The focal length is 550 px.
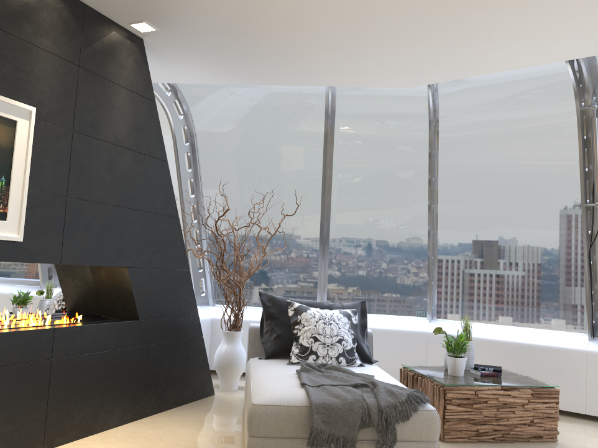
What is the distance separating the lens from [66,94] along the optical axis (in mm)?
3548

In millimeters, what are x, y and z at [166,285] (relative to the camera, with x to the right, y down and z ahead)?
(-1084, 503, 4508)

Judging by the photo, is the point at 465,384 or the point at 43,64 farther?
the point at 465,384

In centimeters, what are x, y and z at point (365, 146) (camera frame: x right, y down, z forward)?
(74, -87, 617)

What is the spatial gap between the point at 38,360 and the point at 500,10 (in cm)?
360

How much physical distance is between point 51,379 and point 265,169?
348 centimetres

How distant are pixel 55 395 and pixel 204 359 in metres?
1.69

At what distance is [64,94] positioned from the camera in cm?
353

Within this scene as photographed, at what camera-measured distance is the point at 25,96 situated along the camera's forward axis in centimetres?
327

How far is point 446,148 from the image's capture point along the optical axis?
6018mm

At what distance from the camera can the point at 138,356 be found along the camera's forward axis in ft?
13.8

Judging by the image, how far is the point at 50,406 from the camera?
347 centimetres

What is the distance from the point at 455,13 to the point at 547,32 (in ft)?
2.33

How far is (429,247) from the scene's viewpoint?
6.04m

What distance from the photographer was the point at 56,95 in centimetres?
347

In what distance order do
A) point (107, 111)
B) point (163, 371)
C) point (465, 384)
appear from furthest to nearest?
point (163, 371)
point (465, 384)
point (107, 111)

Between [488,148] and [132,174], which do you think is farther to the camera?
[488,148]

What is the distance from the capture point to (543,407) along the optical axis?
4.22 metres

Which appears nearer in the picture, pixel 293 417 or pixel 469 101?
pixel 293 417

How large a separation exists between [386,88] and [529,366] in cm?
311

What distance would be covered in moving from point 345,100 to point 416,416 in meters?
3.63

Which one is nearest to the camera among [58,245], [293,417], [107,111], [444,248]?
[293,417]

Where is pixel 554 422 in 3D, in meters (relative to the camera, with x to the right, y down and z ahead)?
(1.97, 1.53, 4.24)
